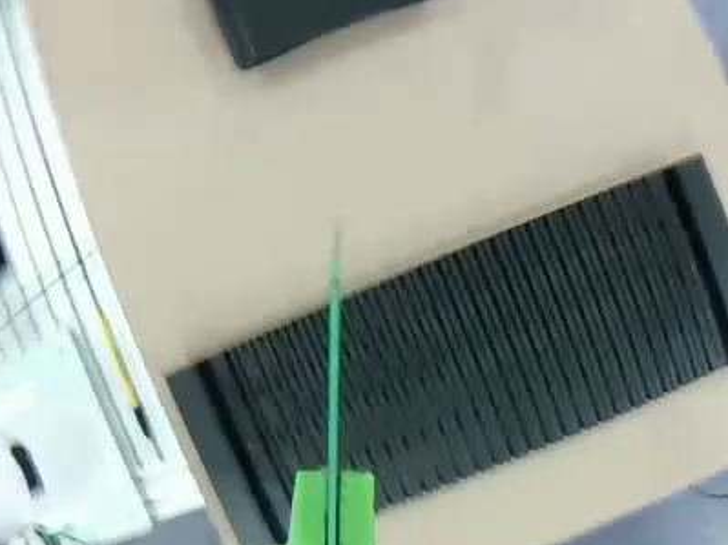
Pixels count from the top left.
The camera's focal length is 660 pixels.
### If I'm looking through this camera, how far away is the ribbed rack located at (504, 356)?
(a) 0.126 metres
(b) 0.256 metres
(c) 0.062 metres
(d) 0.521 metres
(d)

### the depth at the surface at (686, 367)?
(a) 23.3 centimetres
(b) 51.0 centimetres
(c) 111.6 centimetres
(b)

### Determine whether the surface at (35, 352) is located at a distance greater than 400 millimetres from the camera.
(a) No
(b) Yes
(b)

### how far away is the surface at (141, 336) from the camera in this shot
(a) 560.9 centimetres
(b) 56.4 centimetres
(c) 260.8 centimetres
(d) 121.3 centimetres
(b)

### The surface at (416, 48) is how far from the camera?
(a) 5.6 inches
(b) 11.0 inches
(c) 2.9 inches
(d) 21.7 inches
(d)

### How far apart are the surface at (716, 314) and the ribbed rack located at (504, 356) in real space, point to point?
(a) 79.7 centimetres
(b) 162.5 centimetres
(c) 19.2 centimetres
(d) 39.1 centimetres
(c)

